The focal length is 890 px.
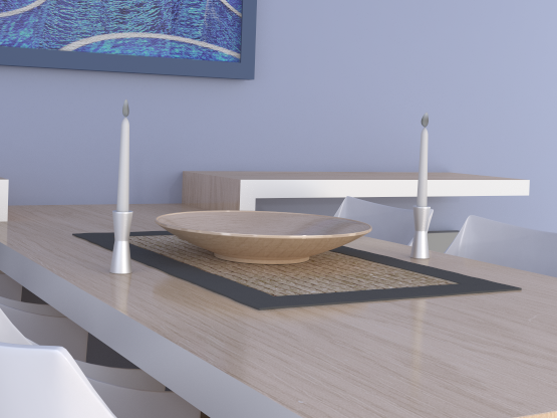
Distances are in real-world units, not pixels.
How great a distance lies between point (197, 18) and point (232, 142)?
50 centimetres

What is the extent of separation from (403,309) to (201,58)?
75.2 inches

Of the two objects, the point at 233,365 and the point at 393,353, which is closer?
the point at 233,365

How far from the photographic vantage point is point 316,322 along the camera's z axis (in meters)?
1.42

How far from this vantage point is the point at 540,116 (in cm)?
423

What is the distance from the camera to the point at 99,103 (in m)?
3.13

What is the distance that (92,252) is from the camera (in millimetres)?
2027

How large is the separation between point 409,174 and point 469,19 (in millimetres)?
808

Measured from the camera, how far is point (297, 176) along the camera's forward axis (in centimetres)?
325

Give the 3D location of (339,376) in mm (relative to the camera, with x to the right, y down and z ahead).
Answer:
(74, 205, 1121)

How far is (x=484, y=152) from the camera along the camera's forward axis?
160 inches

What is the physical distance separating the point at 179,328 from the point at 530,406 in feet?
1.71

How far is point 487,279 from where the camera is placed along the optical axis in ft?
6.21

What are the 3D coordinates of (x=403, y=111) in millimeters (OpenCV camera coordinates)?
(534, -419, 3825)

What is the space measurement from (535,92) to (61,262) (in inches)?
115

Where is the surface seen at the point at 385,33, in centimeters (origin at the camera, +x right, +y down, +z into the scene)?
(45, -74, 374)

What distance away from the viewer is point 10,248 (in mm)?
2044

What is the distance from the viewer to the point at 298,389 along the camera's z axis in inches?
41.6

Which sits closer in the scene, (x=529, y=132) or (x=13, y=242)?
(x=13, y=242)

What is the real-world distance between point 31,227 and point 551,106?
2.74 metres

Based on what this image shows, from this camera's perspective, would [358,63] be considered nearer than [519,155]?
Yes

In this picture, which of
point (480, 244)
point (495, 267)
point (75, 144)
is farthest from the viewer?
point (75, 144)

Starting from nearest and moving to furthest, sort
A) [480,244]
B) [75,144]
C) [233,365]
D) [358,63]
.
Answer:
[233,365] < [480,244] < [75,144] < [358,63]
